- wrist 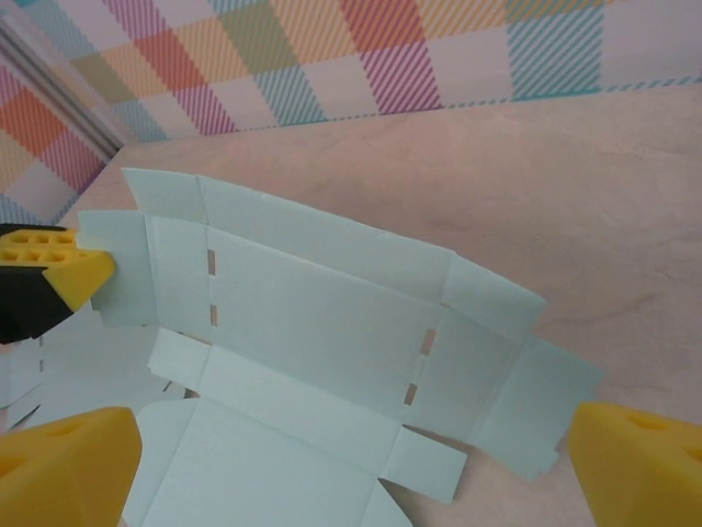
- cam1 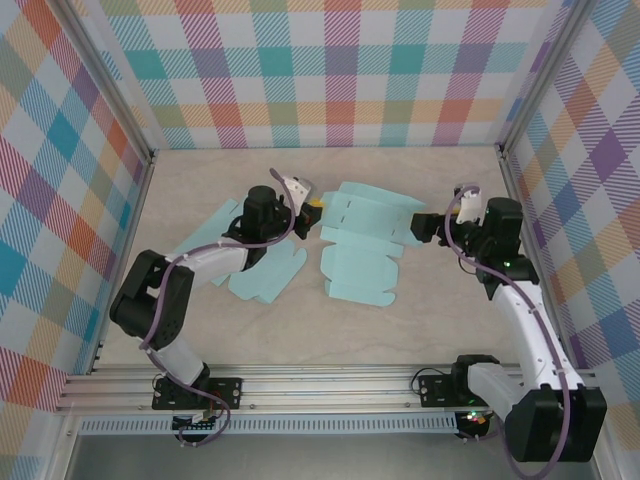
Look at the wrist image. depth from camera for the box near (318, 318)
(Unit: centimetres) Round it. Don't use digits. Twenty-six centimetres
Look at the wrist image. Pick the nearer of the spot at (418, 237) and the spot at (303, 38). The spot at (418, 237)
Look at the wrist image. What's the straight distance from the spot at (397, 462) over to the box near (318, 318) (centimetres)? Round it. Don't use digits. Eleven centimetres
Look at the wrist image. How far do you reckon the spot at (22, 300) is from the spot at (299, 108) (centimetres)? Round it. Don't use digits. Forty-seven centimetres
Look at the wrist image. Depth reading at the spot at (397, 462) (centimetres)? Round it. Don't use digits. Twenty-eight centimetres
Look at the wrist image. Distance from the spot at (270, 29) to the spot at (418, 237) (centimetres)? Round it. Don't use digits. Thirty-four centimetres
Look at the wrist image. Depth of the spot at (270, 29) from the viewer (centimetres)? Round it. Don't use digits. Fifty-four centimetres
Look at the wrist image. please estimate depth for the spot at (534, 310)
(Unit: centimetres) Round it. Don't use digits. Twenty centimetres
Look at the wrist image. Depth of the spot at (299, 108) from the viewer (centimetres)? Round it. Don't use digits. Sixty-three centimetres
